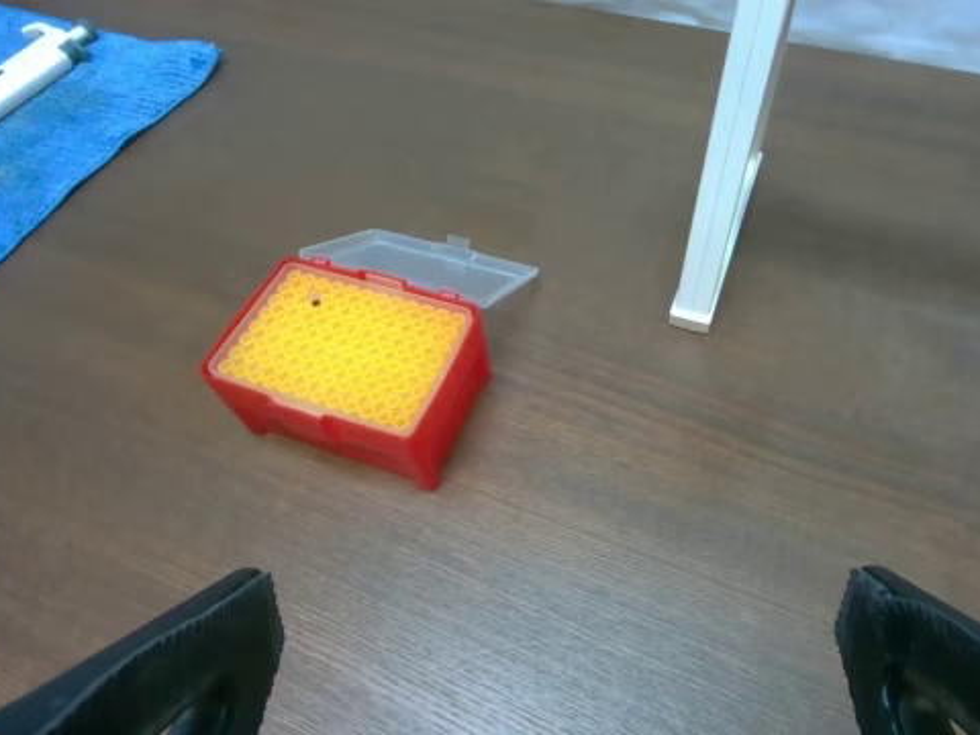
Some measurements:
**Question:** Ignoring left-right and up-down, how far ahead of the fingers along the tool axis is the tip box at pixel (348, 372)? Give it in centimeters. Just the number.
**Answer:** 21.6

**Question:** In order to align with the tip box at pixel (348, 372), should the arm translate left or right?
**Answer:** left

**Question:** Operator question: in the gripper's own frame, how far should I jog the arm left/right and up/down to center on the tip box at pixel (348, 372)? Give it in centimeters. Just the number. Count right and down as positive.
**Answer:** -10.7, 7.8

